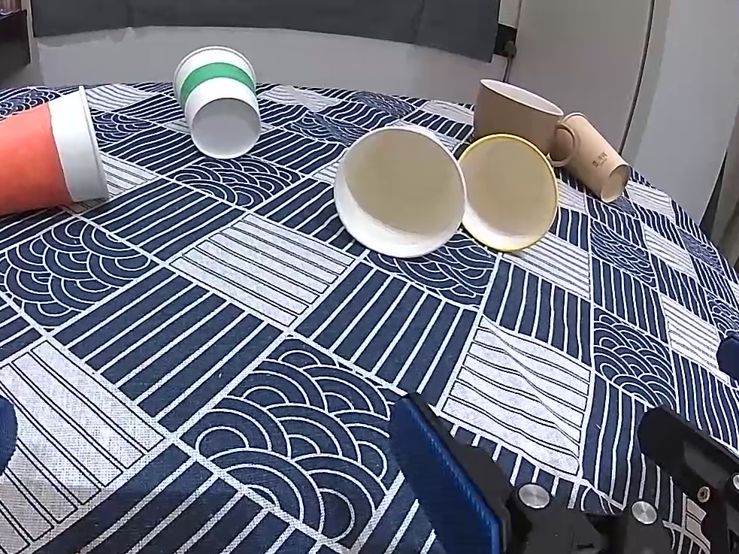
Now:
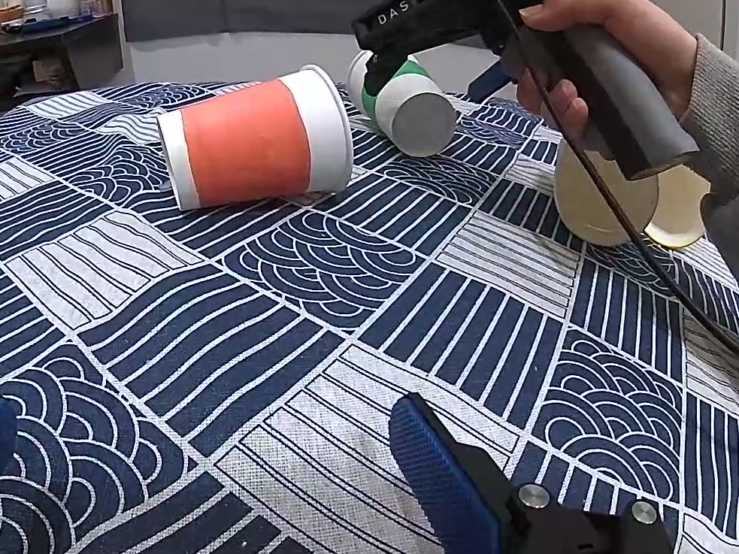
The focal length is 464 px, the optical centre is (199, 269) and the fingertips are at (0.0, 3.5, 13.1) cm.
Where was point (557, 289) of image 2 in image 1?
[299, 295]
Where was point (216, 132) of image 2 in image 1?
out of view
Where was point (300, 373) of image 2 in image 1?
out of view
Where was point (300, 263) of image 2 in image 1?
[41, 268]
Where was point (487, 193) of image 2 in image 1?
[277, 194]
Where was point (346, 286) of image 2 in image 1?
[68, 290]
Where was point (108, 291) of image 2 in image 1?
out of view
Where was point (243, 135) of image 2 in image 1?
[5, 159]
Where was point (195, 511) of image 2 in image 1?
out of view
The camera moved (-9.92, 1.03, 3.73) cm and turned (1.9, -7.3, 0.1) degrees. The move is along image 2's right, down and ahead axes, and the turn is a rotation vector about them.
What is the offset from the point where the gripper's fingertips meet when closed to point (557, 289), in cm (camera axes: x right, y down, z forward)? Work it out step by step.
Match in image 1: (299, 295)
Lens distortion: too large to triangulate
Depth ~ 17.8 cm
Right of the camera ~ 17.6 cm
Down from the camera ~ 1.0 cm
From the fingertips = (right, down, depth) - fingertips = (17.6, 1.0, 17.8) - (0.0, 3.5, 13.1) = (17.6, -2.5, 4.7) cm
Would the fingertips close on that exact spot? no
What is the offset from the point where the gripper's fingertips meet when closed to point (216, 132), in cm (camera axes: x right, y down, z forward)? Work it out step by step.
Match in image 1: out of view, so can't triangulate
Depth ~ 21.9 cm
Right of the camera = (x - centre x) * depth / focal length = (216 - 199) * 21.9 / 464 = 0.8 cm
Down from the camera = (y - centre y) * depth / focal length = (132 - 269) * 21.9 / 464 = -6.5 cm
From the fingertips = (right, down, depth) - fingertips = (0.8, -6.5, 21.9) - (0.0, 3.5, 13.1) = (0.8, -10.0, 8.8) cm
Would the fingertips close on that exact spot? no
